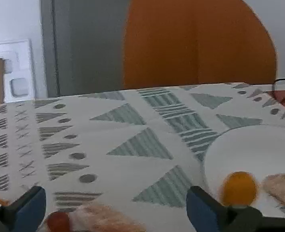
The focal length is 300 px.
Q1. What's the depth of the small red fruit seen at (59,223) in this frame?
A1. roughly 245 mm

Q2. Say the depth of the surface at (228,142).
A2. roughly 339 mm

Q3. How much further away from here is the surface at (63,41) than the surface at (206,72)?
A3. roughly 760 mm

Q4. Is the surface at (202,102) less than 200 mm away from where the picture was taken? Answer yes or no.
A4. no

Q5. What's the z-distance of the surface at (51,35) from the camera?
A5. roughly 1549 mm

